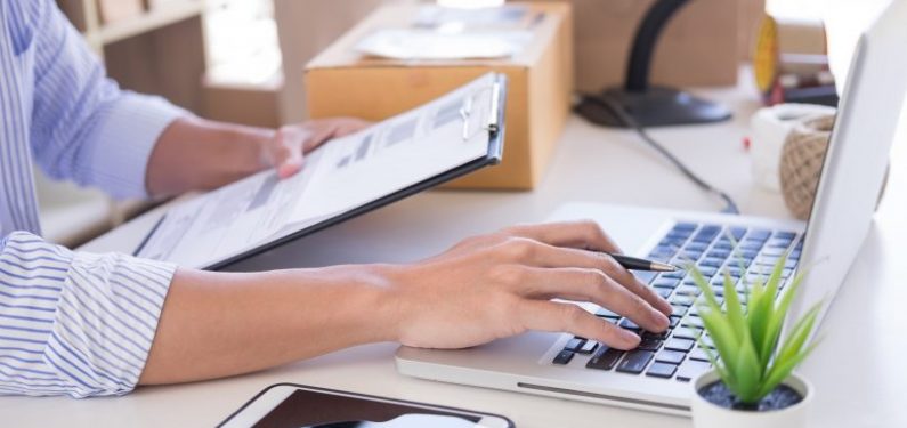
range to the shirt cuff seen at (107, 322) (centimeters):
106.2
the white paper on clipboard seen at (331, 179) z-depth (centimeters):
124.4
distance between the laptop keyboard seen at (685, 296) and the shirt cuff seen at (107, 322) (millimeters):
363
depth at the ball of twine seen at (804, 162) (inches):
50.4
